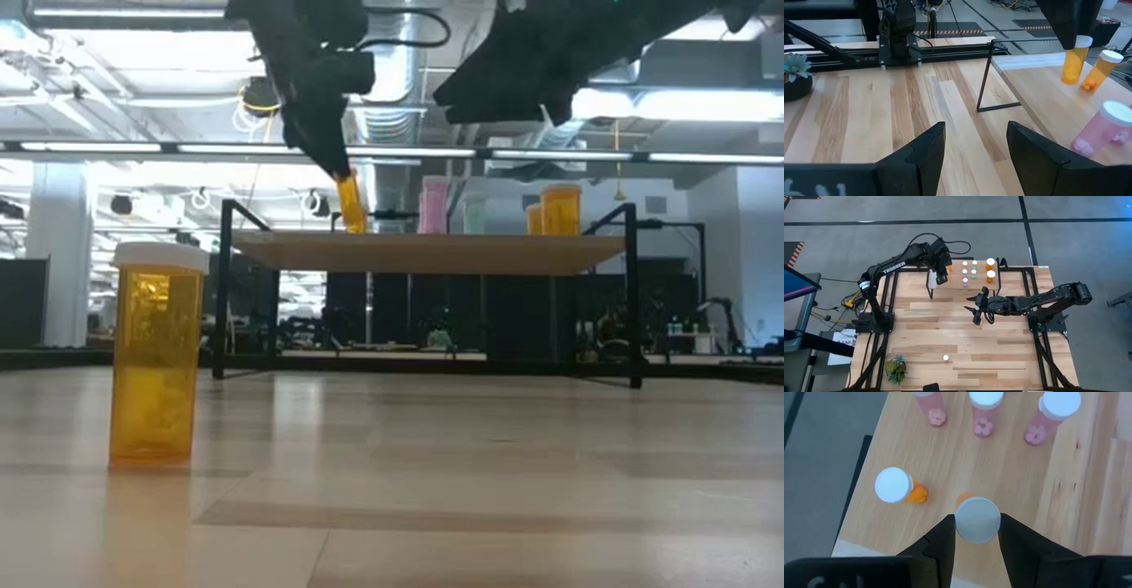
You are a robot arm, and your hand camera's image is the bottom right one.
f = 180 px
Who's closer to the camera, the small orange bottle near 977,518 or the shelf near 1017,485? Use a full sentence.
Looking at the small orange bottle near 977,518 and the shelf near 1017,485, what sits nearer the lens is the small orange bottle.
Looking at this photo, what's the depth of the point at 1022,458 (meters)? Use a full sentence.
The distance between the lens and the point at 1022,458 is 0.185 m.
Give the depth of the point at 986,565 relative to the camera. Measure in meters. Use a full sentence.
The distance from the camera to the point at 986,565 is 0.173 m.
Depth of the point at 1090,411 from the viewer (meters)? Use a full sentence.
Relative to the camera, the point at 1090,411 sits at a depth of 0.333 m.
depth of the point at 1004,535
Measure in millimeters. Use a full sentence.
Seen from the camera, the point at 1004,535 lies at a depth of 91 mm.
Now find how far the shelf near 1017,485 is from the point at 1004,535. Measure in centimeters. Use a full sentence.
distance from the point at 1004,535 to the shelf near 1017,485 is roughly 10.2 cm
